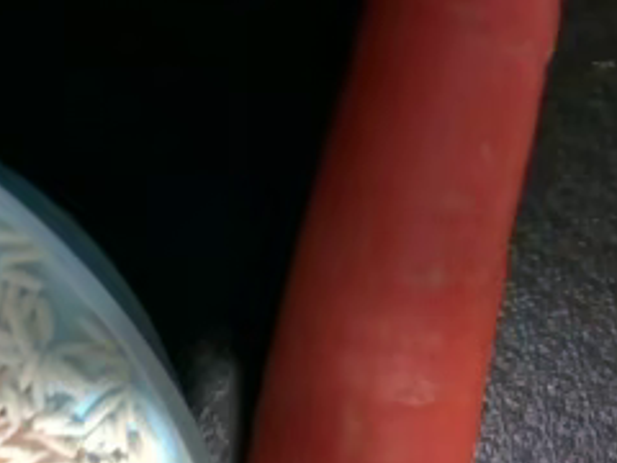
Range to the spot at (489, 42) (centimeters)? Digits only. 10.4
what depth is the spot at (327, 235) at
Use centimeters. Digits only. 10.7
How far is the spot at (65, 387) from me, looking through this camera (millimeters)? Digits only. 90
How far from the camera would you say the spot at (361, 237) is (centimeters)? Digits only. 10.5
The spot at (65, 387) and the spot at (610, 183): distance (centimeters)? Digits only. 7.5
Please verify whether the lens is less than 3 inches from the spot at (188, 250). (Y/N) N
